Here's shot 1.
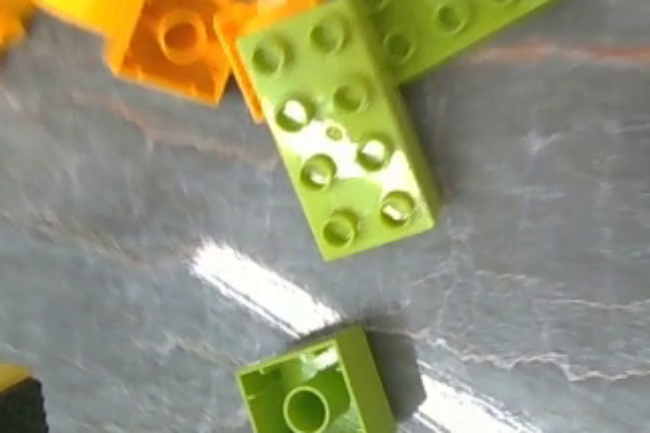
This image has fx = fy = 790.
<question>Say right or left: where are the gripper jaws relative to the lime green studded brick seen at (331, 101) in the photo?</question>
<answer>Right.</answer>
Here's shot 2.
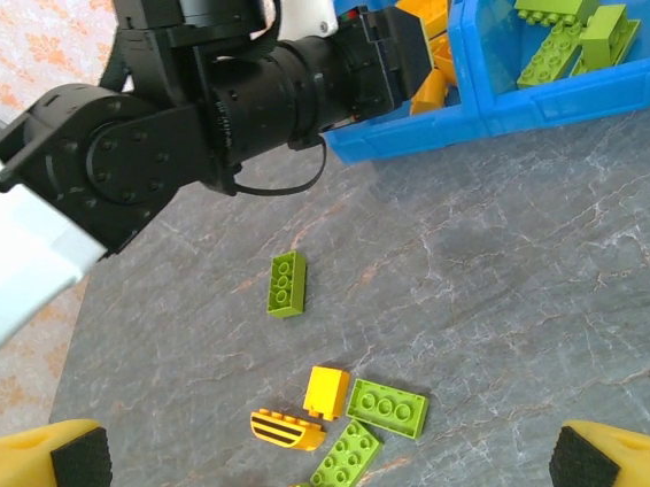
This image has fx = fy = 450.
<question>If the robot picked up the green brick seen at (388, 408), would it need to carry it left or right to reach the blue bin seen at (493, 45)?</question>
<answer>Right.</answer>
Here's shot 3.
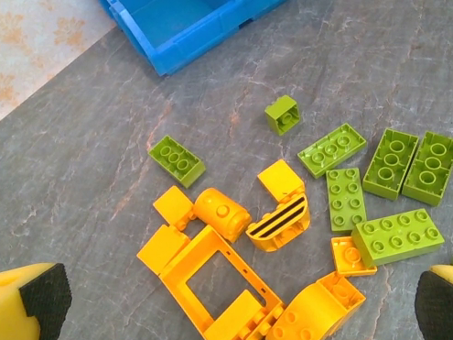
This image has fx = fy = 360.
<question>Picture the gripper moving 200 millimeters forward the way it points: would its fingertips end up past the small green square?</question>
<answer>No.</answer>
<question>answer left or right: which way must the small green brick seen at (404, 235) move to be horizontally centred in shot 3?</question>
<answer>Left.</answer>
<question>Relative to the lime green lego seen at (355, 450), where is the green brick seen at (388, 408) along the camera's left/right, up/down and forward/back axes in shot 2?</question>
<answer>Right: 27 millimeters, up: 34 millimeters, forward: 1 millimeter.</answer>
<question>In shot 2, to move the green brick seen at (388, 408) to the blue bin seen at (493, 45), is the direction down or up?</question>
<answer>Up.</answer>
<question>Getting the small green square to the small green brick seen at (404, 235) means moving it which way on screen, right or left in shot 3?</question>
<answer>Right.</answer>
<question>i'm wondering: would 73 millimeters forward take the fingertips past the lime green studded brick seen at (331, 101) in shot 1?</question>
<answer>No.</answer>
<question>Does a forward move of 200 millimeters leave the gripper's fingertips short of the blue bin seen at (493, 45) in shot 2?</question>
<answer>Yes.</answer>
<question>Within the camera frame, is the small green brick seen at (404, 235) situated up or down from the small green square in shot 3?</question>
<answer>Down.</answer>
